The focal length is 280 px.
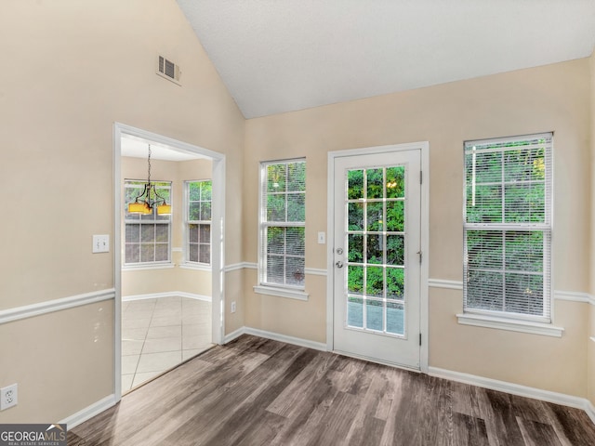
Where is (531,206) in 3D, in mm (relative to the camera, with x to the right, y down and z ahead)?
(1920, -134, 2311)

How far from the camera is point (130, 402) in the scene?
215 cm

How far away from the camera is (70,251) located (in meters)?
1.89

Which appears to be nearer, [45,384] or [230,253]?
[45,384]

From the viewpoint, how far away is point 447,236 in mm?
2525

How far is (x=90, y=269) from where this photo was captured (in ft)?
6.58

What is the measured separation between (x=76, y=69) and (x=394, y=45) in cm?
244

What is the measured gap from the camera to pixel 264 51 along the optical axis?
9.01 feet

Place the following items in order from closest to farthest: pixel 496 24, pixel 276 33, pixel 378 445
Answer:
1. pixel 378 445
2. pixel 496 24
3. pixel 276 33

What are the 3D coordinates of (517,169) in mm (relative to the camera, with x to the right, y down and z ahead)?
(1839, -447, 2354)

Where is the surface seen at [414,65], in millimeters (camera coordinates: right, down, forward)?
(1040, -1404, 2508)

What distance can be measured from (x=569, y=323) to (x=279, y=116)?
328 centimetres

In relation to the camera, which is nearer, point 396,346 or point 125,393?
point 125,393

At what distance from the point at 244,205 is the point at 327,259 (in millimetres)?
1274

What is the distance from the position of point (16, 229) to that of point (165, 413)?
1553mm

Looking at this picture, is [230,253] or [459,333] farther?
[230,253]

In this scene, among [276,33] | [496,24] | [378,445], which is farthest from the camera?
[276,33]

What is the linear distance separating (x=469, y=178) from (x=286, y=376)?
242 centimetres

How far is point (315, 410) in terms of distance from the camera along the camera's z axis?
2098mm

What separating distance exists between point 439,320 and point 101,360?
2766 mm

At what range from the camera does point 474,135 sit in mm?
2439

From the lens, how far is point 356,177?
2904 mm

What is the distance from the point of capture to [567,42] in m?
2.10
